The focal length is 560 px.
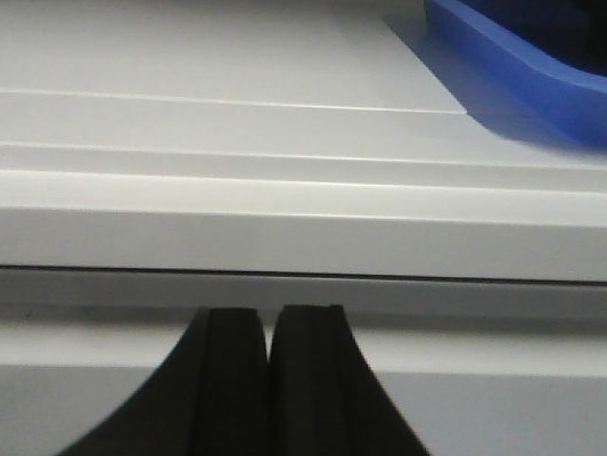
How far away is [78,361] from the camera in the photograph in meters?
0.217

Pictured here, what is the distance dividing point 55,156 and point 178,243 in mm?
57

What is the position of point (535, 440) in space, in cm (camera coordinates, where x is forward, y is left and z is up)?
(25.0, -9.8, -8.9)

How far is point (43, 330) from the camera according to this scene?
21.4 cm

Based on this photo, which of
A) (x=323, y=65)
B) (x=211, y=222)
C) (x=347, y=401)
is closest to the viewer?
(x=347, y=401)

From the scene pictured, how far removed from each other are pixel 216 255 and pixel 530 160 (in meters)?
0.119

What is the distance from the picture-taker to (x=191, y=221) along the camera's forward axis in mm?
177

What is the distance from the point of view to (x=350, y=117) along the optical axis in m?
0.239

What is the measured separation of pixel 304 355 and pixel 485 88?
0.712 feet

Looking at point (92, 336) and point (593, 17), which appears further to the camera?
point (593, 17)

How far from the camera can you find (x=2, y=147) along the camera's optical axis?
193mm

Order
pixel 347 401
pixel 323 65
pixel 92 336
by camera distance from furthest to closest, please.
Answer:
pixel 323 65, pixel 92 336, pixel 347 401

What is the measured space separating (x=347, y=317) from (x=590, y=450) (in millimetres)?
128

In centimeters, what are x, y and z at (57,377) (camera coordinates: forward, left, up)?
(21.8, 9.6, -5.8)

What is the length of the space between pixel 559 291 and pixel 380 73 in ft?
0.470

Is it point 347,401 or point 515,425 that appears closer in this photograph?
point 347,401

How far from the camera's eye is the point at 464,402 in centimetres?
23.8

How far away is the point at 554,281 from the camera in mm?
201

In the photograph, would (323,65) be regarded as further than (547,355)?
Yes

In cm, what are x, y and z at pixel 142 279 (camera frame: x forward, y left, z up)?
(19.4, 5.6, -1.8)

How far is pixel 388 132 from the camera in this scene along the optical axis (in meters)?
0.230

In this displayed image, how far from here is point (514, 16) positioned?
43.2 cm

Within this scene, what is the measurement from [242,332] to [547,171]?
0.496 ft
